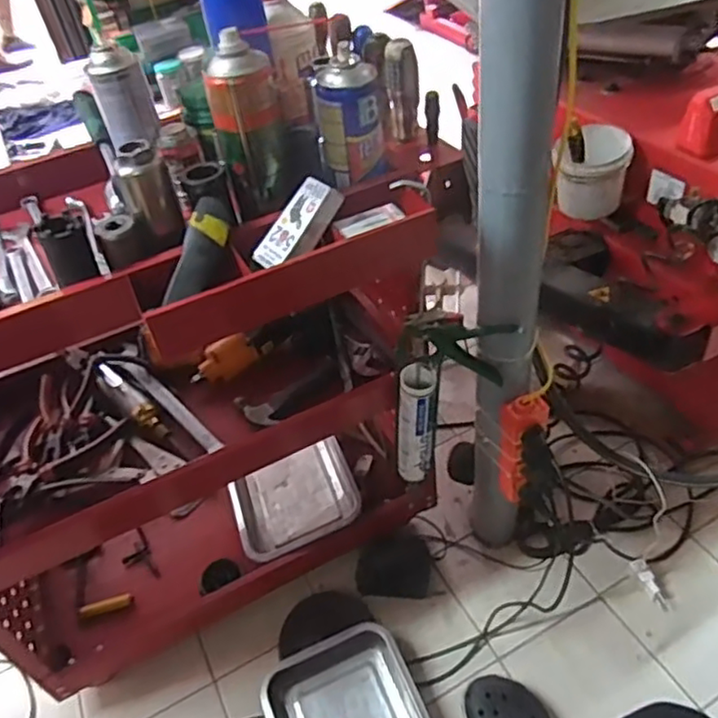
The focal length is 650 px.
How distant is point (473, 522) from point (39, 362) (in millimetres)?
787

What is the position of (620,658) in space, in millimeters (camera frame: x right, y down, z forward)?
(403, 462, 1010)

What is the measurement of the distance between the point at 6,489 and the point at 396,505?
0.616m

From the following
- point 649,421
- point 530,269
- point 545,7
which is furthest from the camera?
point 649,421

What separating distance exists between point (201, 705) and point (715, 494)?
0.949 metres

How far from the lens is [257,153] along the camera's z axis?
64.9 cm

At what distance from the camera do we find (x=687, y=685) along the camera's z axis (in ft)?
3.204

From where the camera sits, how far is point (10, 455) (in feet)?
3.115

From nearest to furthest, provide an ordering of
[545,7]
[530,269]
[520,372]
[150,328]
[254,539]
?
[545,7] < [530,269] < [520,372] < [150,328] < [254,539]

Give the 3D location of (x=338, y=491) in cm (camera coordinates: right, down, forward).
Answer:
(-3.7, 24.2, 118.8)

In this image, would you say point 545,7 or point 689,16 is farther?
point 689,16

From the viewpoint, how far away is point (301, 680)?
1007 millimetres

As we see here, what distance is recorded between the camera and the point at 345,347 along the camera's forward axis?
1023 mm

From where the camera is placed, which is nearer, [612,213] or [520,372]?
[520,372]

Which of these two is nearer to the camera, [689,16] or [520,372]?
[520,372]

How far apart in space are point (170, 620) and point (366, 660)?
34.0cm

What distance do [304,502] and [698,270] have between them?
2.566ft

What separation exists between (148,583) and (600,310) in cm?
88.0

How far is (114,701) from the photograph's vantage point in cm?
105.9

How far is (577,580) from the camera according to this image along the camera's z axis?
1097 mm

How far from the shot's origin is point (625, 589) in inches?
42.80

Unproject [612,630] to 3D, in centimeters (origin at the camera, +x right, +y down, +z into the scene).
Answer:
(40.4, 43.2, 104.4)

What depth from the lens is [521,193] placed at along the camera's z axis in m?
0.705
